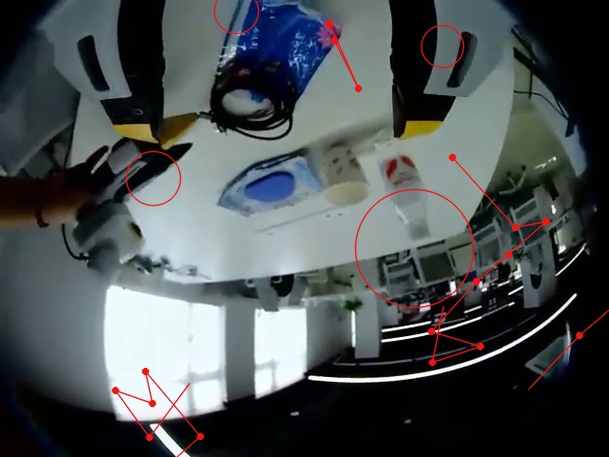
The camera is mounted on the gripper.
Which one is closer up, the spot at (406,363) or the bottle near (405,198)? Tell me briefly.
The bottle near (405,198).
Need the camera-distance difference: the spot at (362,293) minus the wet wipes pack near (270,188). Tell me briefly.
100.6 inches behind.
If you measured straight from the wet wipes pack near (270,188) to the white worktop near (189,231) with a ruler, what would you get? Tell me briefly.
Just about 14.9 inches.
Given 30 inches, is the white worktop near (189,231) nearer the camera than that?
Yes
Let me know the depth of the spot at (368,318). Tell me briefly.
It's roughly 190.4 inches from the lens.
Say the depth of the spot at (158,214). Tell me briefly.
19.9 inches from the camera.
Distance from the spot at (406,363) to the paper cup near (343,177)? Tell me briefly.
roughly 216.4 inches
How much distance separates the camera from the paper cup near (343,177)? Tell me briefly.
It's about 10.4 inches away.
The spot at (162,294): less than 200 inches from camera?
Yes
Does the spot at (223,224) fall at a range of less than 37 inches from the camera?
Yes
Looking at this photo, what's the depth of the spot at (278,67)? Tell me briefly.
Roughly 6.8 inches from the viewpoint.
